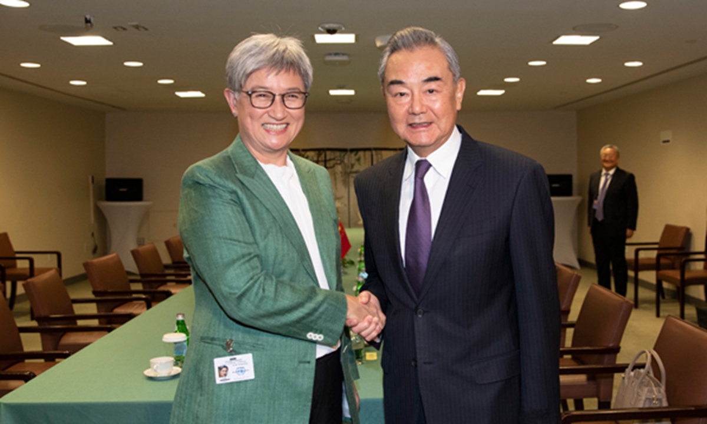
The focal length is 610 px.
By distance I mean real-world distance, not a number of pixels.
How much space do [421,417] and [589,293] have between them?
2.14m

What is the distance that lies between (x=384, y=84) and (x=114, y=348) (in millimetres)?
1787

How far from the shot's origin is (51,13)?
4641 millimetres

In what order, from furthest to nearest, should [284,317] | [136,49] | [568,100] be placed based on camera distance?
1. [568,100]
2. [136,49]
3. [284,317]

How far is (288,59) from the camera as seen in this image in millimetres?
1706

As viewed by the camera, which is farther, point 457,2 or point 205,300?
point 457,2

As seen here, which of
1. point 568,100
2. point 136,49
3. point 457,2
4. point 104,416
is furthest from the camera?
point 568,100

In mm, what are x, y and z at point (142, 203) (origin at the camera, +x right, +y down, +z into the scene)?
(-3951, -160, 11359)

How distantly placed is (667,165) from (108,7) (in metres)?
7.62

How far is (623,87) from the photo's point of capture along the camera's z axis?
8969 millimetres

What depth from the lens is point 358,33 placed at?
17.8 ft

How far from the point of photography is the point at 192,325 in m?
1.71

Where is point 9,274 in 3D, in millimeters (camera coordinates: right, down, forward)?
(-4211, 769, 7438)

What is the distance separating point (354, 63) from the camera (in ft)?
22.8

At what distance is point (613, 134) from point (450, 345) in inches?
394

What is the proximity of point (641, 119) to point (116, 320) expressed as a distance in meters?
8.18

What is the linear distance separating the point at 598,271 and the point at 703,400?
238 inches

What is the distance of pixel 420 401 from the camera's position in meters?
1.65

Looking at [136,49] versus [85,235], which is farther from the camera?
[85,235]

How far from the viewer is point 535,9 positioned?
463cm

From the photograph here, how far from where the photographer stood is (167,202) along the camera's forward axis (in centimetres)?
1240

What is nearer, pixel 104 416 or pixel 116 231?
pixel 104 416

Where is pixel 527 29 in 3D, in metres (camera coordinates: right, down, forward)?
(1.51, -1.59, 5.28)
